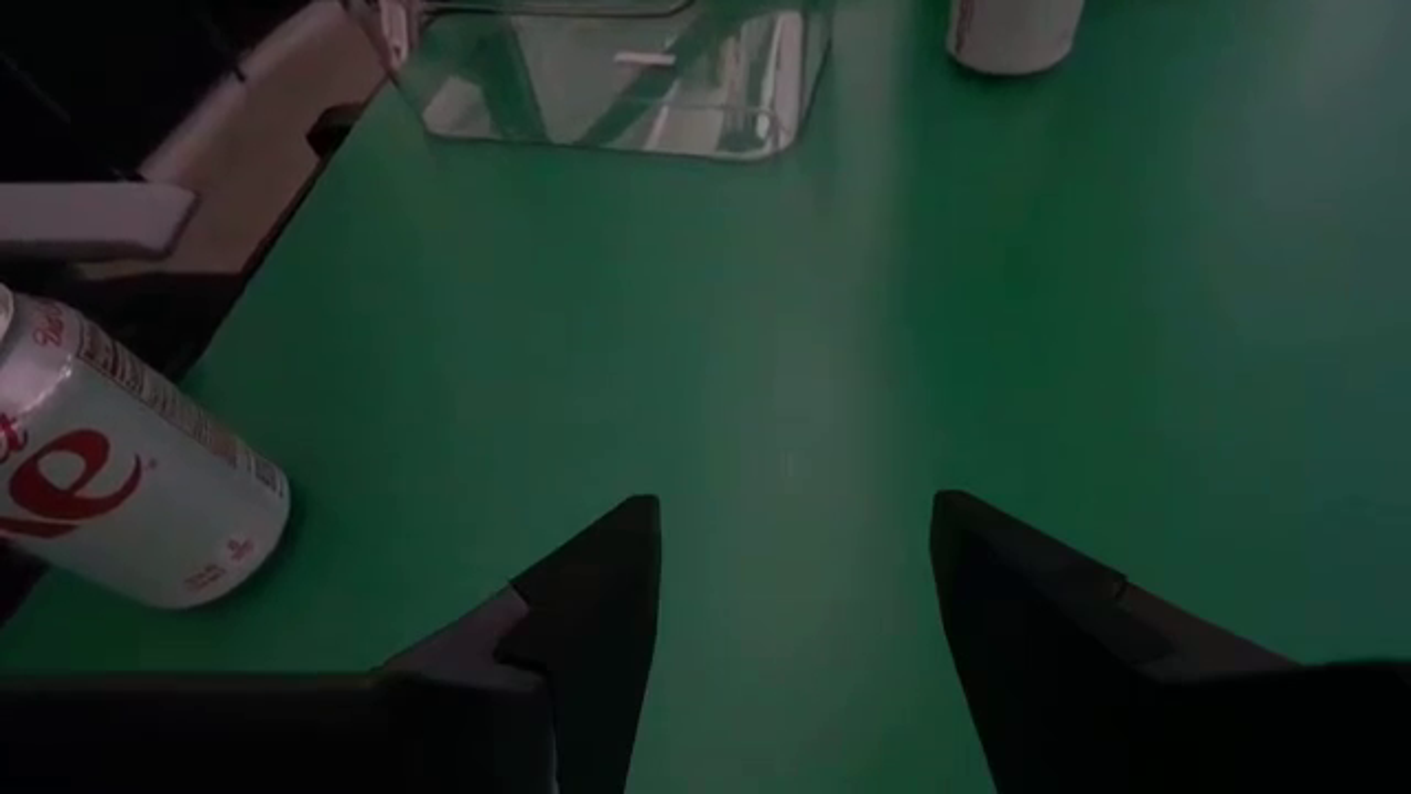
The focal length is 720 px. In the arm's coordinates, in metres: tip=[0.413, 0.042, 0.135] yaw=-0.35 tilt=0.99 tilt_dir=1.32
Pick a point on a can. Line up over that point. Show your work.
Can: pixel (144, 499)
Spot straight below the gripper: (814, 726)
Offset right in the picture ≈ -0.208 m
Offset up in the picture ≈ 0.058 m
Picture right, in the arm's axes = (cos(yaw), sin(yaw)) = (cos(-0.35), sin(-0.35)) = (0.939, -0.343)
Picture up, in the arm's axes = (-sin(yaw), cos(yaw)) = (0.343, 0.939)
Move = offset right · picture right + offset up · picture up = -0.208 · (0.939, -0.343) + 0.058 · (0.343, 0.939) = (-0.175, 0.126) m
Target = tip + move = (0.413, 0.042) + (-0.175, 0.126) = (0.238, 0.168) m
Distance to move = √((-0.175)² + 0.126²) = 0.216 m
Lined up before moving (within 0.02 m)? 0.216 ≥ 0.02, so no
